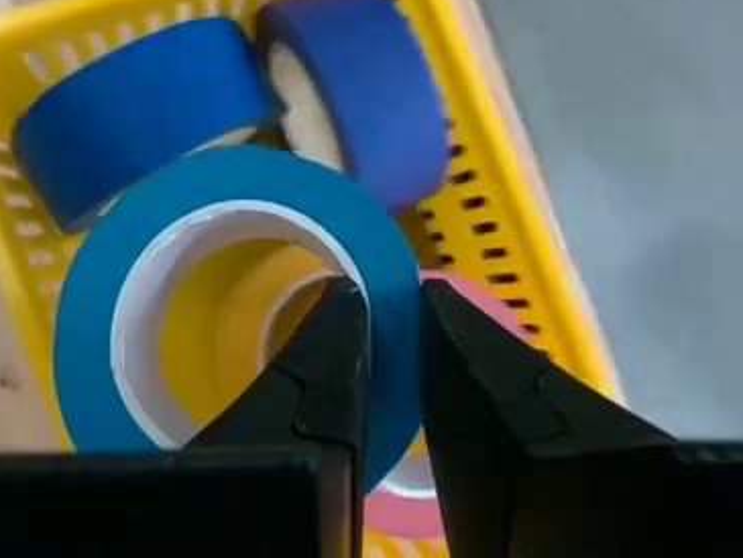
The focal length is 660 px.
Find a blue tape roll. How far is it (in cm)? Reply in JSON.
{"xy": [174, 92], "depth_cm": 13.3}
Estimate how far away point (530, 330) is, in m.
0.16
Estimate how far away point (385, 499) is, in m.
0.14
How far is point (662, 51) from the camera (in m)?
1.29
